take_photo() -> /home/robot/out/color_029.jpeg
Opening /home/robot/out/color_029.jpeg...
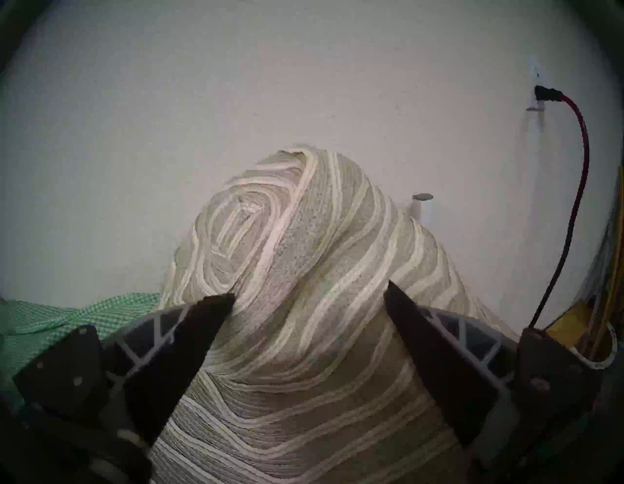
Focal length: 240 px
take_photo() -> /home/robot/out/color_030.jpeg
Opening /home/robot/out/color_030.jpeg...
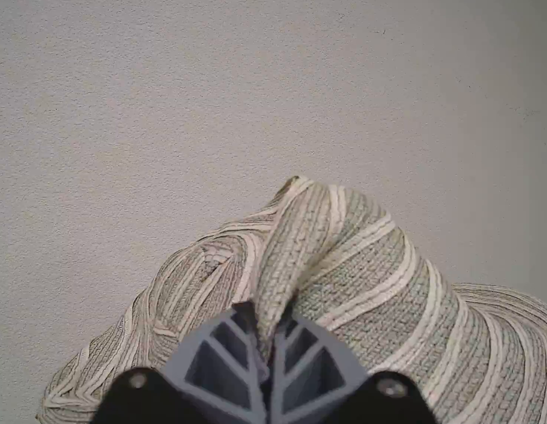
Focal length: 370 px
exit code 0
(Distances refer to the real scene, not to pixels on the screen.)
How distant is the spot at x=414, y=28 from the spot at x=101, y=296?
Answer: 730 millimeters
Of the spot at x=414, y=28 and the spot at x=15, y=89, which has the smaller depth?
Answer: The spot at x=15, y=89
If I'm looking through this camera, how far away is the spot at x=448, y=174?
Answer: 714 millimeters
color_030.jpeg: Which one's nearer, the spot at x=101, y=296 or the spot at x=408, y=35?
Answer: The spot at x=101, y=296
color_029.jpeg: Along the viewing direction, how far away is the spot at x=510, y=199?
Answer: 421 millimeters
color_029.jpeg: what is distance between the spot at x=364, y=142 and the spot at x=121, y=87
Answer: 324 millimeters
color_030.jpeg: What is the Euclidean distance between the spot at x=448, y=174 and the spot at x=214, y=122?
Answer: 477 millimeters
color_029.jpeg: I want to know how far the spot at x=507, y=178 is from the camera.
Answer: 399 millimeters
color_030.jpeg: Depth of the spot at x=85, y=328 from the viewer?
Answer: 471 millimeters
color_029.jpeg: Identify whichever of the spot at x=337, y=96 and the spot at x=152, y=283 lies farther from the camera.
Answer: The spot at x=152, y=283
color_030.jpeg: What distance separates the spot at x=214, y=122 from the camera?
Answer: 537 millimeters
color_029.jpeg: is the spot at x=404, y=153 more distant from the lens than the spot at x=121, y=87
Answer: Yes
